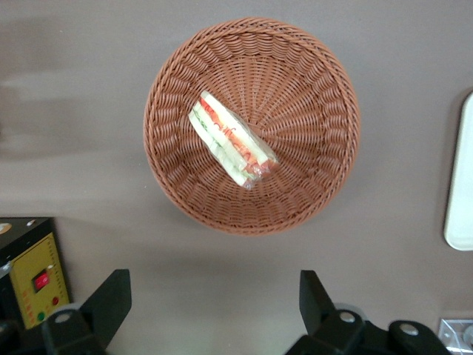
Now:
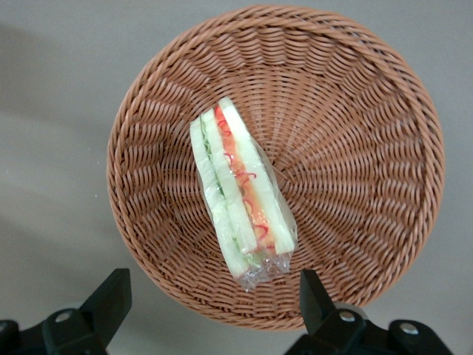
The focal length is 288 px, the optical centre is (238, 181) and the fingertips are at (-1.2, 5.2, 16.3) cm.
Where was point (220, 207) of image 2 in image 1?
[221, 153]
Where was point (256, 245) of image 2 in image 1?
[247, 164]
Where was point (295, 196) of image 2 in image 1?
[271, 137]
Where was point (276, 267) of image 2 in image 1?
[262, 173]
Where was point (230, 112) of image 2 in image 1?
[209, 98]
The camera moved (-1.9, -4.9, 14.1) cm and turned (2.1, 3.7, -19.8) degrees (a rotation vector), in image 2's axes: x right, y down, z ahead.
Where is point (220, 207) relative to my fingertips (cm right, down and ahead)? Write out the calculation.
In image 1: (221, 153)
Lens distortion: small
Without the rotation = (221, 153) rotated by (-2.1, -3.7, 19.8) degrees = (211, 156)
Parallax in y = 156 - 207 = -51 px
Pixels from centre = 156 - 181 = -25 px
Depth = (focal length * move down - pixels from centre * move ahead) / parallax = (288 * (-4.9) - (-25) * 14.1) / (-51) = (-1411.2 - (-352.5)) / (-51) = -1058.7 / (-51) = 20.8 cm
Right of the camera = (x - centre x) * depth / focal length = (220 - 238) * 20.8 / 288 = -1.3 cm
Down from the camera = (y - centre y) * depth / focal length = (207 - 181) * 20.8 / 288 = 1.9 cm
Offset = (right, down, depth) - fingertips = (-1.3, 1.9, 20.8) - (-1.2, 5.2, 16.3) = (-0.1, -3.3, 4.5) cm
Would closing now pinch that exact spot? no
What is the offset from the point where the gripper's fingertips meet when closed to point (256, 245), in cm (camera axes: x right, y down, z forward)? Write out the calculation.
In image 1: (247, 164)
Lens distortion: small
Without the rotation = (247, 164) rotated by (-2.1, -3.7, 19.8) degrees = (232, 175)
Parallax in y = 175 - 245 = -70 px
Pixels from centre = 175 - 181 = -6 px
Depth = (focal length * move down - pixels from centre * move ahead) / parallax = (288 * (-4.9) - (-6) * 14.1) / (-70) = (-1411.2 - (-84.6)) / (-70) = -1326.6 / (-70) = 19.0 cm
Right of the camera = (x - centre x) * depth / focal length = (256 - 238) * 19.0 / 288 = 1.2 cm
Down from the camera = (y - centre y) * depth / focal length = (245 - 181) * 19.0 / 288 = 4.2 cm
Offset = (right, down, depth) - fingertips = (1.2, 4.2, 19.0) - (-1.2, 5.2, 16.3) = (2.4, -1.0, 2.7) cm
Would closing now pinch that exact spot? no
